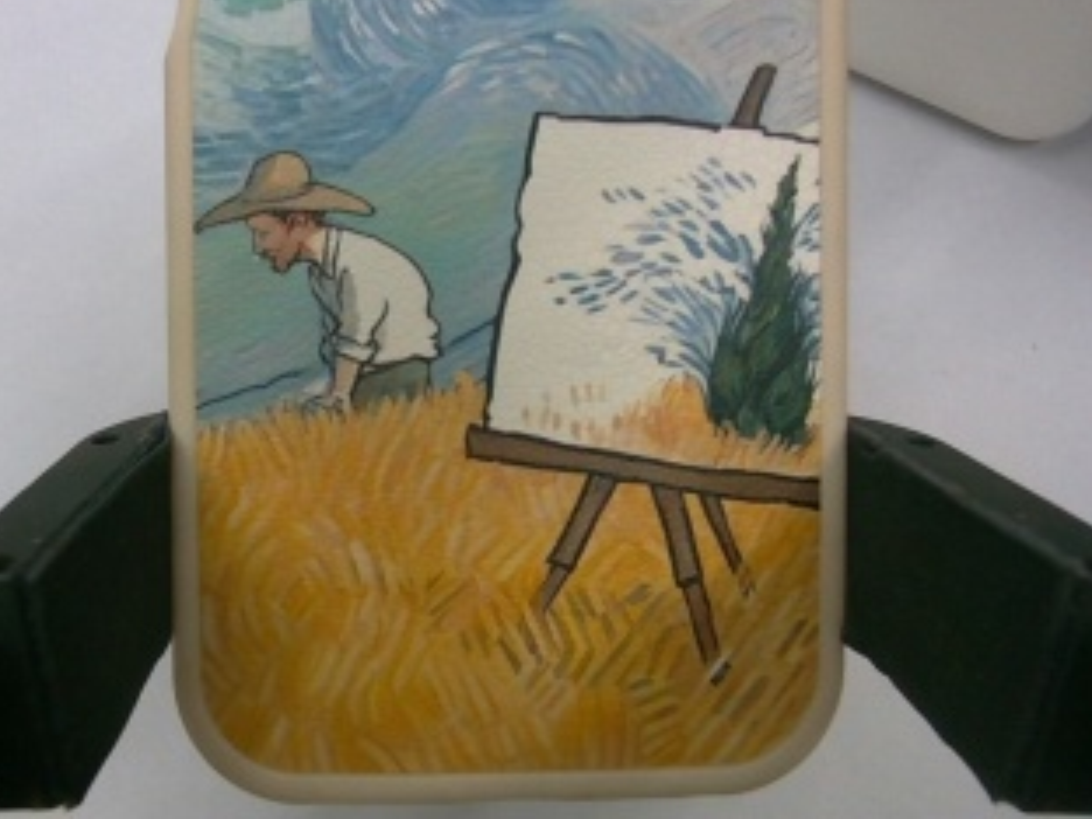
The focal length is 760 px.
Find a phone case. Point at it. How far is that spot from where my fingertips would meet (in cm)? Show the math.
Where the fingertips would meet: at (502, 450), depth ≈ 11.4 cm
Phone case: at (505, 173), depth ≈ 8.2 cm
Forward = object depth - fingertip depth = 8.2 - 11.4 = -3.2 cm
Right of the fingertips ≈ -0.2 cm
Down from the fingertips ≈ -3.2 cm
Total distance = sqrt(forward^2 + right^2 + down^2) = sqrt((-3.2)^2 + (-0.2)^2 + (-3.2)^2) = 4.5 cm
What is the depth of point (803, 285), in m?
0.082
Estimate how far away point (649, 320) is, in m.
0.082
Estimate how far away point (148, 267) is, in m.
0.227
